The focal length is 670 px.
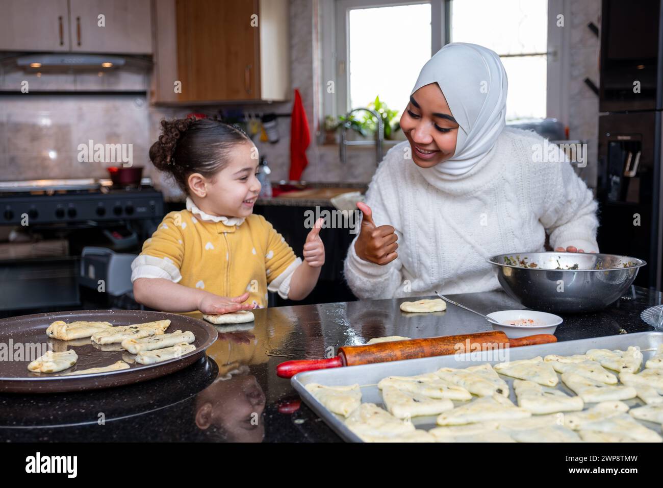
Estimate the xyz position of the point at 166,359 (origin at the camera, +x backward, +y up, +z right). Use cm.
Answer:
(-103, -18, -25)

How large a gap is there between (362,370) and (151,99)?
3826 mm

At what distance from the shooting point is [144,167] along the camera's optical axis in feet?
14.6

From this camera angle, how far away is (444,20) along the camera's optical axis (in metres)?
4.01

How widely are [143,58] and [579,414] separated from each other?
12.9ft

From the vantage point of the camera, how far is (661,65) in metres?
2.92

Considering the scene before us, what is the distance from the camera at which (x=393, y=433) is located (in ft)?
2.74

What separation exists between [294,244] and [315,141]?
987 mm

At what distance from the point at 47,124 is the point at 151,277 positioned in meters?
3.22

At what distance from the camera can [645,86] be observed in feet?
9.91

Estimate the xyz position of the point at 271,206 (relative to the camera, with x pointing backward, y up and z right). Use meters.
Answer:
(-3.67, 0.21, -0.33)

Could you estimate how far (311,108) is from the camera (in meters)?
4.32

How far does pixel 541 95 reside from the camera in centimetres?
381

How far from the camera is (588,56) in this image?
3.61m

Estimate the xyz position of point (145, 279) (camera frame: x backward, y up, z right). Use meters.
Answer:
(-1.61, -0.09, -0.45)

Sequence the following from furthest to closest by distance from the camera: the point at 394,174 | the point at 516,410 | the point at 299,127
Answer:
the point at 299,127 > the point at 394,174 > the point at 516,410

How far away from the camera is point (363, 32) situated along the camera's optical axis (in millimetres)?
4285

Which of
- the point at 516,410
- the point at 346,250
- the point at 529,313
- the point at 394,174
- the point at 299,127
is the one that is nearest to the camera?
the point at 516,410

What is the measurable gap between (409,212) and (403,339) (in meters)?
0.82

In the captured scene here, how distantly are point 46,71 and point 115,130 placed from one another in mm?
545

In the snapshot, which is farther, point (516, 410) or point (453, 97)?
point (453, 97)

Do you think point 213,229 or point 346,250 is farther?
point 346,250

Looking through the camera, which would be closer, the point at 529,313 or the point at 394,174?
the point at 529,313
